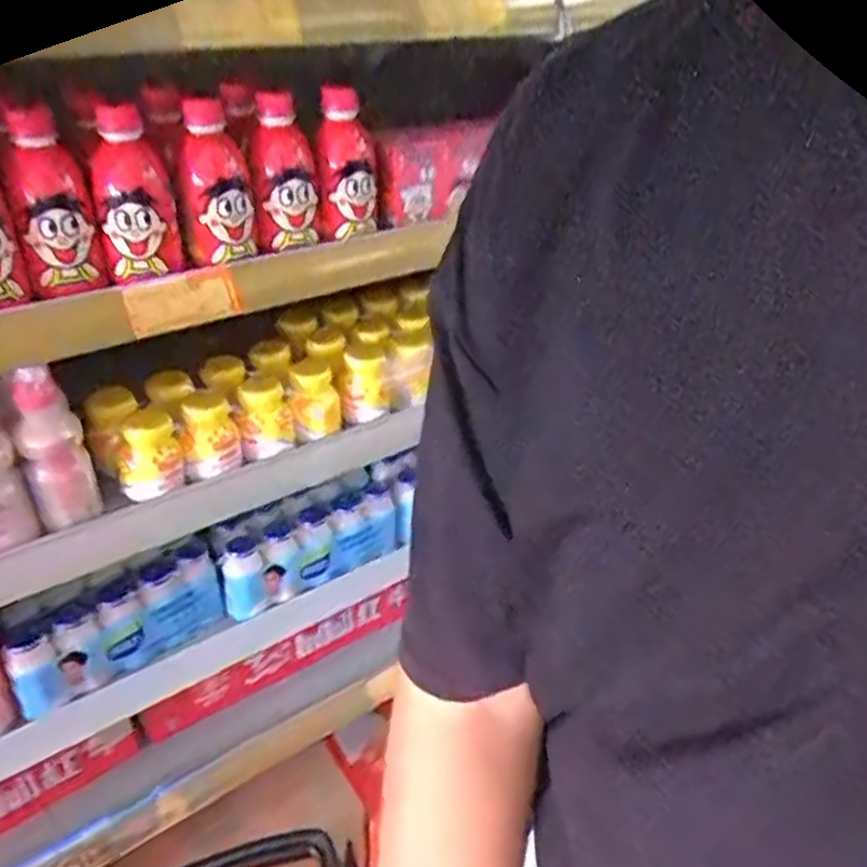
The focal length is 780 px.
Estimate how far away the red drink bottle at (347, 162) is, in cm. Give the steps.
Endpoints: (339, 84), (354, 236)
Physical size ≈ 14.0 cm
Size in pixels = √((354 - 339)² + (236 - 84)²) = 153 px
Distance from the camera = focal length · physical size / size in pixels = 780 · 14.0 / 153 = 71.4 cm
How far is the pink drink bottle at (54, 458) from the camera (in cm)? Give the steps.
Endpoints: (24, 367), (78, 523)
Physical size ≈ 13.9 cm
Size in pixels = √((78 - 24)² + (523 - 367)²) = 165 px
Distance from the camera = focal length · physical size / size in pixels = 780 · 13.9 / 165 = 65.7 cm
